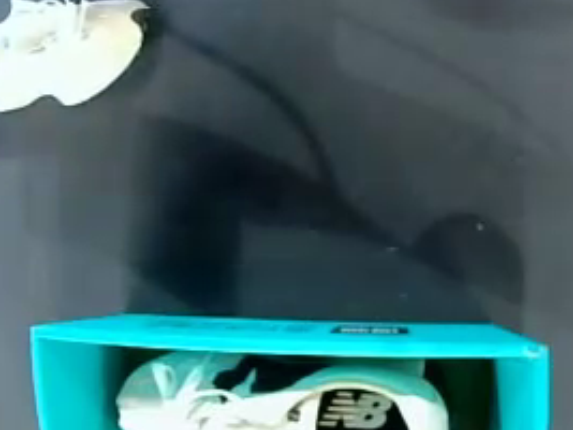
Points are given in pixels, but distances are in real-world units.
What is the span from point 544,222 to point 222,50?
14.60 inches

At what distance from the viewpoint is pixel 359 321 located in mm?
388

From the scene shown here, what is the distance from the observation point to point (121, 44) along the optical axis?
0.451m

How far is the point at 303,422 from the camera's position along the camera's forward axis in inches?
11.18

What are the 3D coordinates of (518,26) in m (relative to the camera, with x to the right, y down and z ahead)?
(0.223, -0.204, 0.399)

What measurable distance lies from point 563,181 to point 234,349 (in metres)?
0.324

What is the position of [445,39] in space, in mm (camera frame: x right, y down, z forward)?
(147, -180, 414)

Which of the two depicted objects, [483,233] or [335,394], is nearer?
[335,394]

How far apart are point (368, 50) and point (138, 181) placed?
26.7 cm

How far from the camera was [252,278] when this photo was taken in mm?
419

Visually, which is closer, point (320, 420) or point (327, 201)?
point (320, 420)

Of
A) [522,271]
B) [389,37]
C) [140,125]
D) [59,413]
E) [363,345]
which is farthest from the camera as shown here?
[140,125]

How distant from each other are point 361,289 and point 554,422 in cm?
22.2

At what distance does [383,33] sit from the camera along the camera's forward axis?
43.0cm

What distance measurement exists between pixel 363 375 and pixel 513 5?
39.8 cm

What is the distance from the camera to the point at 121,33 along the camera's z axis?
0.441m

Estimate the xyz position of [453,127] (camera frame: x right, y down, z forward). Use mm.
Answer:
(151, -84, 397)

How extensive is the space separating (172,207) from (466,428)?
35.0 centimetres

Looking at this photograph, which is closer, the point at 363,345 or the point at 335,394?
the point at 363,345

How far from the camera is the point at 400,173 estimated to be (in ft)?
1.319

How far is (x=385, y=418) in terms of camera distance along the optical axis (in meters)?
0.322

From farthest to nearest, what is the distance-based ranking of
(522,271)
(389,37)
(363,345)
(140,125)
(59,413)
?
1. (140,125)
2. (389,37)
3. (522,271)
4. (59,413)
5. (363,345)

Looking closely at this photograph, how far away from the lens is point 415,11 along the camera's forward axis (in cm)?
42.6
